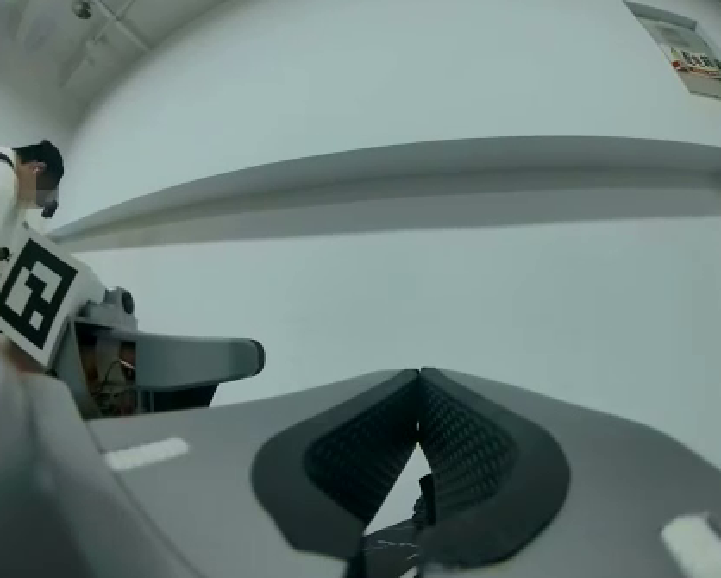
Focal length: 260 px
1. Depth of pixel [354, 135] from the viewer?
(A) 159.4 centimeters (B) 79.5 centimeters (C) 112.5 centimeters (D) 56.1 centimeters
D
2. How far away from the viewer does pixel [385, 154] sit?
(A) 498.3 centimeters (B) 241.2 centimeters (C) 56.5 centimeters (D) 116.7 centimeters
C
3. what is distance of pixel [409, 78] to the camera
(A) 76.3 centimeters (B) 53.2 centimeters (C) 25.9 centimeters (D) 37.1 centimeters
B
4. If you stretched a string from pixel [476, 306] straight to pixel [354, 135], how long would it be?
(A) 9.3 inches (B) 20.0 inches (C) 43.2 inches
B
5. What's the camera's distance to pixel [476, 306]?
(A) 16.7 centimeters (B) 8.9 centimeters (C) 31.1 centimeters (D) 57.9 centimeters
D
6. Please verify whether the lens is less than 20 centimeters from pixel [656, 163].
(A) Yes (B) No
B
